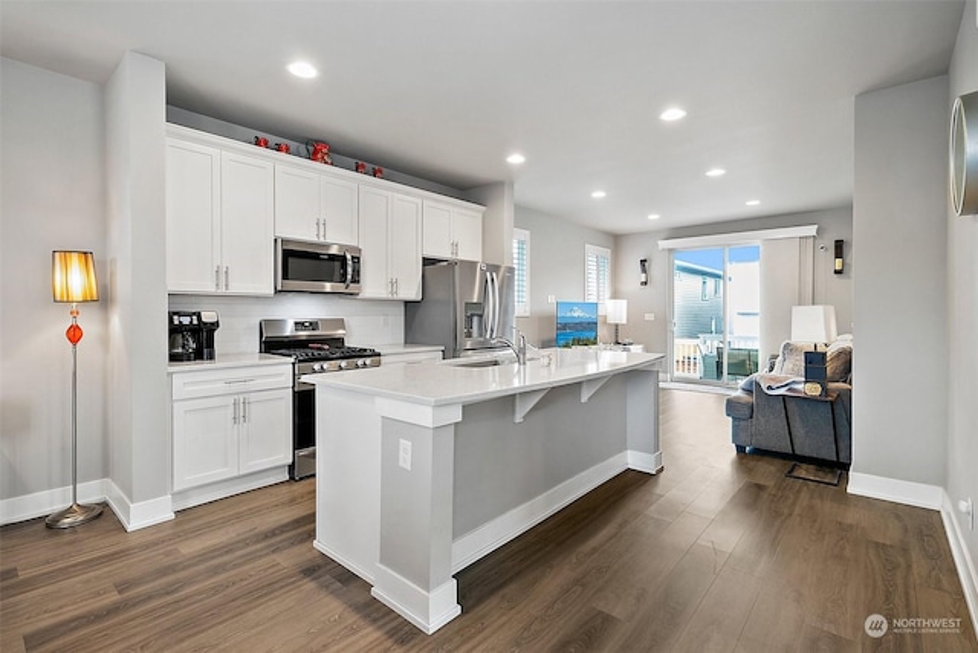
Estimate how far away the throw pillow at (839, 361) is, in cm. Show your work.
Edges: (842, 335), (841, 382)
Physical size ≈ 39.2 cm
Size in pixels = √((842 − 841)² + (382 − 335)²) = 47 px
Focal length ≈ 490 px
Depth = focal length × physical size ÷ size in pixels = 490 × 39.2 ÷ 47 = 408.7 cm
